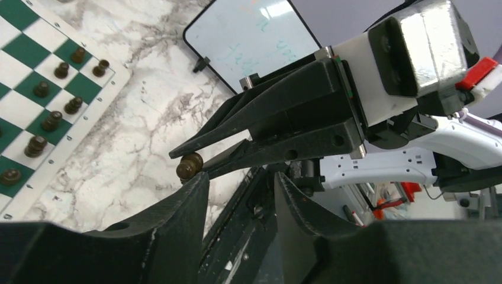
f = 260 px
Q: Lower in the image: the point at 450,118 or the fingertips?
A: The fingertips.
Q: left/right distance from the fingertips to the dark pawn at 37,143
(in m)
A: 0.230 meters to the left.
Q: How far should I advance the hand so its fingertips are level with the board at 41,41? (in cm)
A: Roughly 25.3 centimeters.
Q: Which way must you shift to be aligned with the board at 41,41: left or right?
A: Left.
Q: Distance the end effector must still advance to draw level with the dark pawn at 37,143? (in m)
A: Roughly 0.102 meters.
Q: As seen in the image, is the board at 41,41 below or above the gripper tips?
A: Above.
